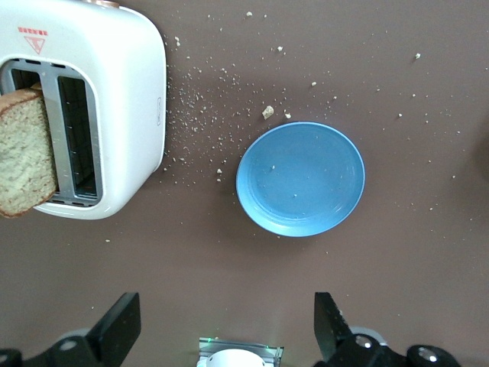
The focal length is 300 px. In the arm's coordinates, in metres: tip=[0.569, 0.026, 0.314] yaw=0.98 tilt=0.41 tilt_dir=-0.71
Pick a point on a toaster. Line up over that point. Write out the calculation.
Toaster: at (94, 53)
Going straight down, the gripper lands at: (249, 126)
Gap right in the picture ≈ -0.128 m
Gap up in the picture ≈ 0.117 m
Picture right, in the arm's axes = (cos(yaw), sin(yaw)) = (cos(0.98), sin(0.98)) = (0.557, 0.830)
Picture up, in the arm's axes = (-sin(yaw), cos(yaw)) = (-0.830, 0.557)
Move = gap right × picture right + gap up × picture up = -0.128 × (0.557, 0.830) + 0.117 × (-0.830, 0.557) = (-0.168, -0.041) m
Goal = tip + move = (0.569, 0.026) + (-0.168, -0.041) = (0.401, -0.015) m
Distance to move = √((-0.168)² + (-0.041)²) = 0.173 m
Lined up before moving (within 0.02 m)? 0.173 ≥ 0.02, so no
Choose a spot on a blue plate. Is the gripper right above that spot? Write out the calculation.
Blue plate: at (301, 179)
Going straight down, the gripper lands at: (249, 126)
Gap right in the picture ≈ 0.083 m
Gap up in the picture ≈ -0.085 m
Picture right, in the arm's axes = (cos(yaw), sin(yaw)) = (cos(0.98), sin(0.98)) = (0.557, 0.830)
Picture up, in the arm's axes = (-sin(yaw), cos(yaw)) = (-0.830, 0.557)
Move = gap right × picture right + gap up × picture up = 0.083 × (0.557, 0.830) + (-0.085) × (-0.830, 0.557) = (0.117, 0.022) m
Goal = tip + move = (0.569, 0.026) + (0.117, 0.022) = (0.686, 0.048) m
Distance to move = √(0.117² + 0.022²) = 0.119 m
Lined up (within 0.02 m)? 0.119 ≥ 0.02, so no
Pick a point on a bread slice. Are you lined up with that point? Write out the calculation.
Bread slice: at (27, 171)
Going straight down, the gripper lands at: (249, 126)
Gap right in the picture ≈ -0.207 m
Gap up in the picture ≈ 0.016 m (as if seen from straight overhead; perspective puts the point's pixel below the landing spot)
Picture right, in the arm's axes = (cos(yaw), sin(yaw)) = (cos(0.98), sin(0.98)) = (0.557, 0.830)
Picture up, in the arm's axes = (-sin(yaw), cos(yaw)) = (-0.830, 0.557)
Move = gap right × picture right + gap up × picture up = -0.207 × (0.557, 0.830) + 0.016 × (-0.830, 0.557) = (-0.129, -0.163) m
Goal = tip + move = (0.569, 0.026) + (-0.129, -0.163) = (0.440, -0.137) m
Distance to move = √((-0.129)² + (-0.163)²) = 0.208 m
Lined up (within 0.02 m)? 0.208 ≥ 0.02, so no
